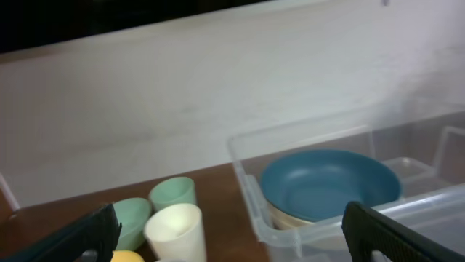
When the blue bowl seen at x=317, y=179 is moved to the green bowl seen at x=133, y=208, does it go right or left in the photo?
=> Left
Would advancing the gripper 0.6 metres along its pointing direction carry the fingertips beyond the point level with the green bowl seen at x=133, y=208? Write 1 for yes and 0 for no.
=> 1
